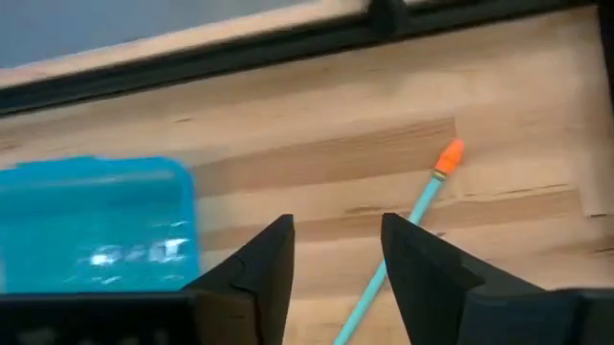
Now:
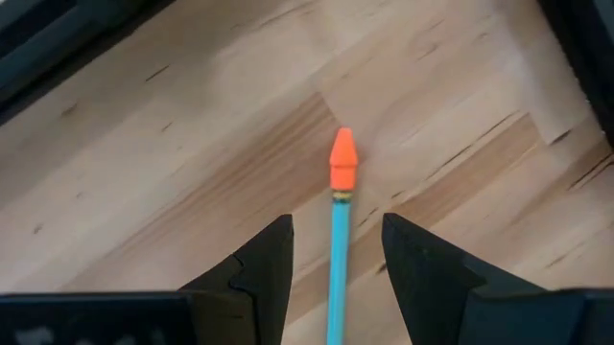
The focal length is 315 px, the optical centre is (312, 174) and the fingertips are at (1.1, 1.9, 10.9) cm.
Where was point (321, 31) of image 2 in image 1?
[472, 87]
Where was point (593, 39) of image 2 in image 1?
out of view
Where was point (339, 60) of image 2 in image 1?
[474, 106]
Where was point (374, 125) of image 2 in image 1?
[476, 148]
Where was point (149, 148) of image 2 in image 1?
[350, 103]
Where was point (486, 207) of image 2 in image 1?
[525, 233]
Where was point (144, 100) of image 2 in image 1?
[362, 79]
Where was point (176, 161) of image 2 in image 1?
[358, 116]
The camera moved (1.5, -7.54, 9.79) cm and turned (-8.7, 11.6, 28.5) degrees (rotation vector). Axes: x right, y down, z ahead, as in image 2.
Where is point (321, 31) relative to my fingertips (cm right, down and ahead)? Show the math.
Same point in image 1: (472, 87)
Lens distortion: small
With the camera's turn undone = (472, 87) rotated by (8.7, -11.6, -28.5) degrees = (338, -10)
Disparity in y = -10 - 31 = -41 px
Pixels from centre = -10 - 174 = -184 px
Depth = (focal length × move down - pixels from centre × move ahead) / disparity = (315 × (-7.54) - (-184) × 9.79) / (-41) = (-2375.1 - (-1801.36)) / (-41) = -573.74 / (-41) = 14.0 cm
Right of the camera = (x - centre x) × depth / focal length = (321 - 312) × 14.0 / 315 = 0.4 cm
Down from the camera = (y - centre y) × depth / focal length = (31 - 174) × 14.0 / 315 = -6.4 cm
Offset = (right, down, depth) - fingertips = (0.4, -6.4, 14.0) - (1.1, 1.9, 10.9) = (-0.7, -8.3, 3.1) cm
If I closed now, would that point be between the fingertips? no
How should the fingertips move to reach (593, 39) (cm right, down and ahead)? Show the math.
Same point in image 1: out of view, so can't triangulate
Depth ≈ 13.5 cm
Right of the camera ≈ 12.2 cm
Down from the camera ≈ -5.9 cm
Offset = (right, down, depth) - fingertips = (12.2, -5.9, 13.5) - (1.1, 1.9, 10.9) = (11.1, -7.8, 2.6) cm
If I closed now, would that point be between the fingertips? no
